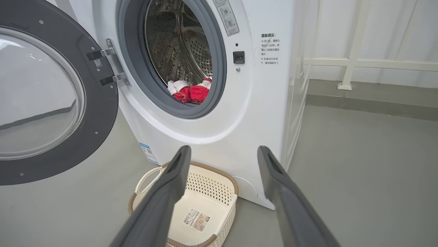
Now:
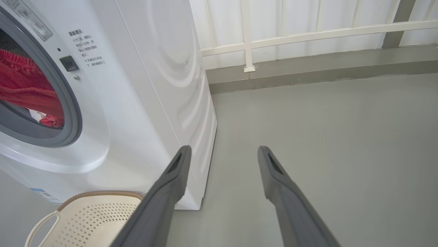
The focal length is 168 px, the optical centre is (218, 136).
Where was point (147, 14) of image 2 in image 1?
[306, 25]
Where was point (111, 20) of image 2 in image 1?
[297, 30]
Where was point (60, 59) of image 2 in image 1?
[233, 52]
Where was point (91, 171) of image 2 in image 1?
[201, 145]
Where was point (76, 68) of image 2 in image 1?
[242, 62]
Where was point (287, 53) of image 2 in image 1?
[394, 78]
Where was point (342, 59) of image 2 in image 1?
out of view
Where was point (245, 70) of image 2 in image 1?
[339, 86]
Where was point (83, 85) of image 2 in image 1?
[240, 76]
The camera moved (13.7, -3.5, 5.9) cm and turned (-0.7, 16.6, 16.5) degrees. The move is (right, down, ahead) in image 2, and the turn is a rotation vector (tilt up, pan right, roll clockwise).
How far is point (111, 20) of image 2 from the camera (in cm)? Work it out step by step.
Same point in image 1: (297, 30)
Lens distortion: small
With the camera's turn undone = (297, 30) rotated by (0.7, -16.6, -16.5) degrees = (214, 23)
Shift in x = 214 - 111 = 103 px
Pixels from centre = 214 - 218 = -4 px
Depth = (focal length × move right - pixels from centre × move ahead) / shift = (168 × 13.7 - (-4) × 5.9) / 103 = (2301.6 - (-23.6)) / 103 = 2325.2 / 103 = 22.6 cm
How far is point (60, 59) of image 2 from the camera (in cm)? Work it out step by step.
Same point in image 1: (233, 52)
Lens distortion: too large to triangulate
Depth by eye ≈ 25.3 cm
